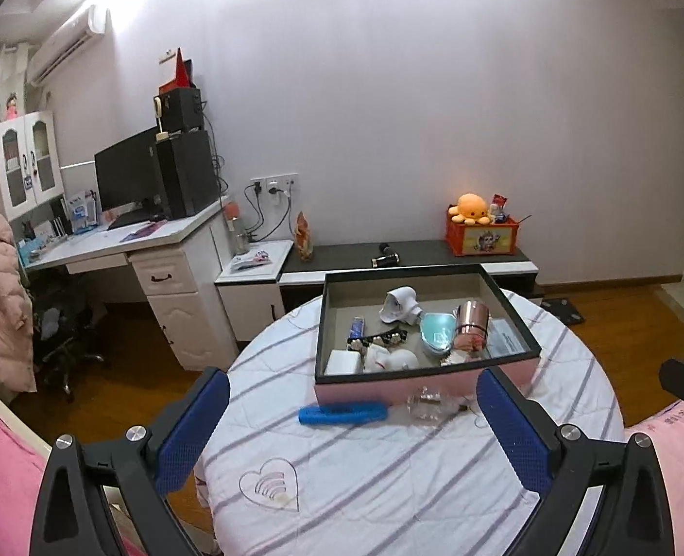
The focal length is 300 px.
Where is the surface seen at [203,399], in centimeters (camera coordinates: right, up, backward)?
(-4.6, -4.0, -8.5)

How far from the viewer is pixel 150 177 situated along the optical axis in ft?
4.010

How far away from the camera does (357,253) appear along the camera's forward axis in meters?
1.419

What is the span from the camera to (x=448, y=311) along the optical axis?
0.470m

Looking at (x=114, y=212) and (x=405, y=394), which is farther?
(x=114, y=212)

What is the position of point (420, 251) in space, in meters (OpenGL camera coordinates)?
(0.370, 0.128, -1.380)

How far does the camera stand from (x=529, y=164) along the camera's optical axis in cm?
126.2

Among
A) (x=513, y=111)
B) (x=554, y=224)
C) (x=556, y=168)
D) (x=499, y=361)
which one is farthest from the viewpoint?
(x=554, y=224)

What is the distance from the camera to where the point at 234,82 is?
1.144m

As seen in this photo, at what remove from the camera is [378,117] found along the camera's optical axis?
48.35 inches

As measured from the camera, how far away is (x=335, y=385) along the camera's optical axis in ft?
1.031

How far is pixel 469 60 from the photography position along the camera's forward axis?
3.436 ft

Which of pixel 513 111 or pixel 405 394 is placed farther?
pixel 513 111

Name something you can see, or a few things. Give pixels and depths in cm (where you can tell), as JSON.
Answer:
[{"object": "copper-coloured metal cylinder", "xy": [471, 329], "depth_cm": 33.9}, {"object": "pale teal oval case", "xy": [436, 333], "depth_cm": 38.1}, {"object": "blue ribbed plastic bar", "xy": [343, 413], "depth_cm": 31.0}, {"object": "black hair clip", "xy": [380, 338]}, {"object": "white striped quilted cover", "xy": [357, 487], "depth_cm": 24.0}]

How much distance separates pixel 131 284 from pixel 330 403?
209.0cm

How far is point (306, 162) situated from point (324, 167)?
8.8 centimetres

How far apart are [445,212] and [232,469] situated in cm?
143.7

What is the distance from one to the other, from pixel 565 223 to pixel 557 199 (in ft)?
0.560
